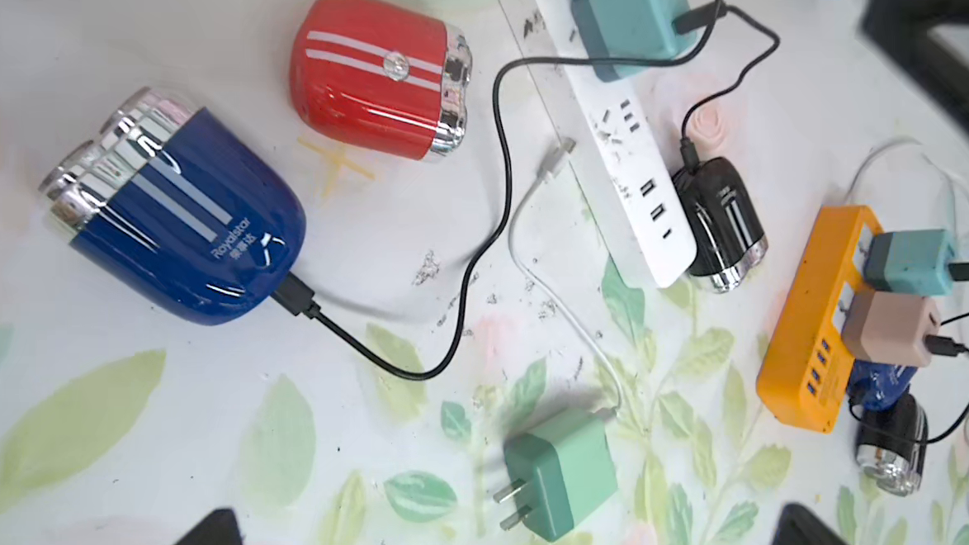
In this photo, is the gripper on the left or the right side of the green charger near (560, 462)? left
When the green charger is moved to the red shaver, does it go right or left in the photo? left
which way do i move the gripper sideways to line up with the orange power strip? right
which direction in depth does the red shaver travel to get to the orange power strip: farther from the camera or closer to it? farther
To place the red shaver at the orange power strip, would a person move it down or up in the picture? down
